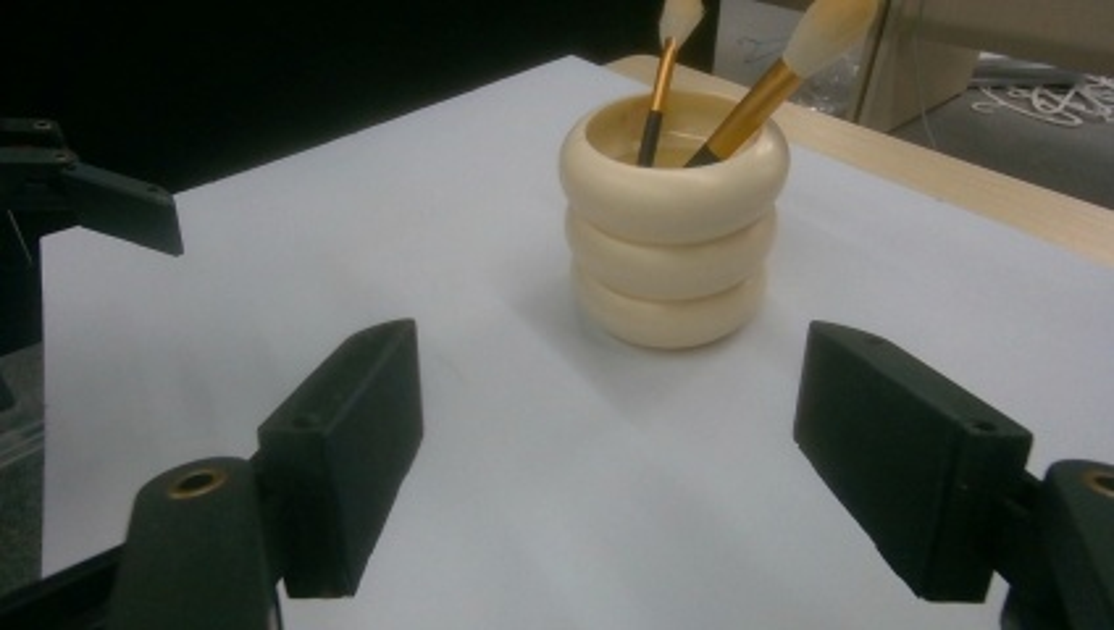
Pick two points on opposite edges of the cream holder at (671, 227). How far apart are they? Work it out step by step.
Physical size ≈ 12.9 cm
Opposite edges: (673, 93), (673, 347)
Apparent size = 347 - 93 = 254 px
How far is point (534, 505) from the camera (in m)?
0.237
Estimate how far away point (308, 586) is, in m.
0.068
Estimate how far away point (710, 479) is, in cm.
23.8
